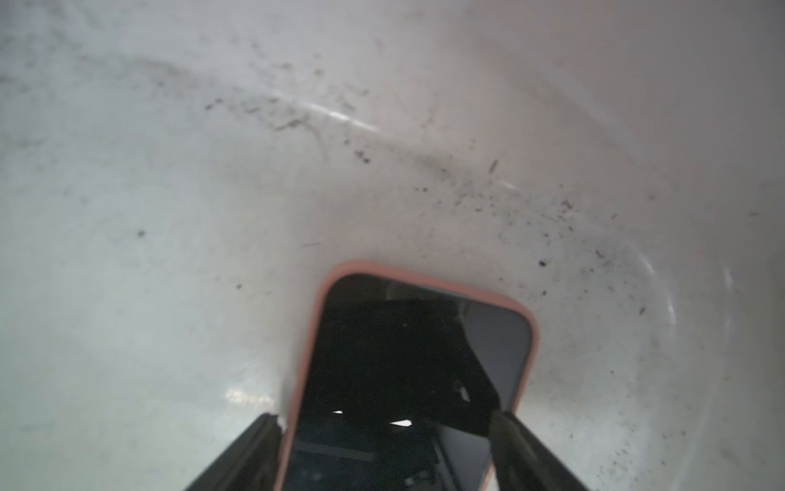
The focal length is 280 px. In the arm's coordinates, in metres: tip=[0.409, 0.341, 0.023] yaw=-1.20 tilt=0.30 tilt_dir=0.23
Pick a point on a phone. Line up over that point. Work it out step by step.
Phone: at (408, 361)
Going straight down, the gripper lands at: (389, 409)
Error right in the image: about 0.006 m
Error up in the image: about 0.017 m
Image right, in the arm's axes = (cos(yaw), sin(yaw)) = (cos(-1.20), sin(-1.20)) = (0.362, -0.932)
Image up, in the arm's axes = (-sin(yaw), cos(yaw)) = (0.932, 0.362)
Move = error right * image right + error up * image up = 0.006 * (0.362, -0.932) + 0.017 * (0.932, 0.362) = (0.018, 0.001) m
Goal = tip + move = (0.409, 0.341) + (0.018, 0.001) = (0.427, 0.342) m
Distance to move = sqrt(0.018^2 + 0.001^2) = 0.018 m
Lined up to begin with (within 0.02 m)? 0.018 < 0.02, so yes
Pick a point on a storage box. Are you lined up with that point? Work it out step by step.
Storage box: at (213, 191)
Going straight down, the gripper lands at: (389, 409)
Error right in the image: about -0.053 m
Error up in the image: about 0.070 m
Image right, in the arm's axes = (cos(yaw), sin(yaw)) = (cos(-1.20), sin(-1.20)) = (0.362, -0.932)
Image up, in the arm's axes = (-sin(yaw), cos(yaw)) = (0.932, 0.362)
Move = error right * image right + error up * image up = -0.053 * (0.362, -0.932) + 0.070 * (0.932, 0.362) = (0.046, 0.075) m
Goal = tip + move = (0.409, 0.341) + (0.046, 0.075) = (0.455, 0.416) m
Distance to move = sqrt(0.046^2 + 0.075^2) = 0.088 m
Lined up (within 0.02 m)? 0.088 >= 0.02, so no
